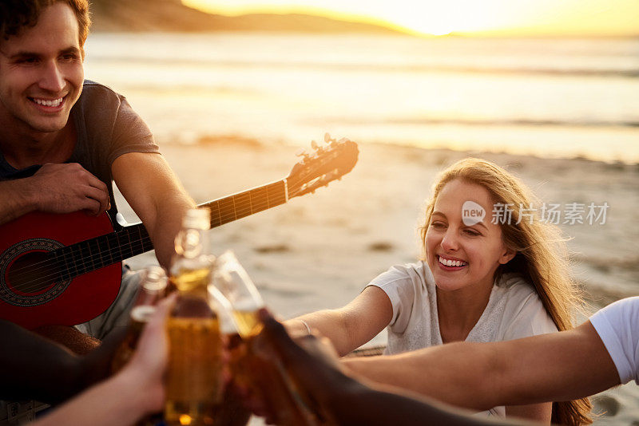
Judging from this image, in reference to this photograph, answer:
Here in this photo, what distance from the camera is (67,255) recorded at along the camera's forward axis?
2.79 metres

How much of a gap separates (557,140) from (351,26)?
2603 centimetres

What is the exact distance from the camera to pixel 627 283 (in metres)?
5.11

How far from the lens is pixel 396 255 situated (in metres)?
5.76

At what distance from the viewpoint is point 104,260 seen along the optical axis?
2.88 metres

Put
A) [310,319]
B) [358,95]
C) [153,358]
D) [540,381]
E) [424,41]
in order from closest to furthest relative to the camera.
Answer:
[153,358] < [540,381] < [310,319] < [358,95] < [424,41]

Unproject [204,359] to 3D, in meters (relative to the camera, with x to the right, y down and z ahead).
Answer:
(-0.23, 0.29, 1.26)

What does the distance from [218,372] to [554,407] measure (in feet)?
6.30

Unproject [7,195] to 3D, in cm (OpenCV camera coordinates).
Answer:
(-129, -7, 264)

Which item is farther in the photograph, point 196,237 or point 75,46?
point 75,46

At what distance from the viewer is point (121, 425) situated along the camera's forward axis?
1263 millimetres

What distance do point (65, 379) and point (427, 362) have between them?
993 millimetres

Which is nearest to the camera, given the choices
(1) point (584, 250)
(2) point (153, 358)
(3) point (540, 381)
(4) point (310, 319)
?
(2) point (153, 358)

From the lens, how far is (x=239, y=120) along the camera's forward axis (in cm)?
1267

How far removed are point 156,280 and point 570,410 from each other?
79.6 inches

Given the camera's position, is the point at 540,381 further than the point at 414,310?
No

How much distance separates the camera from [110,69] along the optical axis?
63.3 feet

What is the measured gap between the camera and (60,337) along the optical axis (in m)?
2.57

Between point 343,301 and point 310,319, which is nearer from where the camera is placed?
point 310,319

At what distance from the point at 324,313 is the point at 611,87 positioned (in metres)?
14.6

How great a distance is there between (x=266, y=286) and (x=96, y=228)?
2.20 m

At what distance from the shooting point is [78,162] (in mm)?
3041

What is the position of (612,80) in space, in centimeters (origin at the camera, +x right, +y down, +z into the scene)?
(728, -331, 1589)
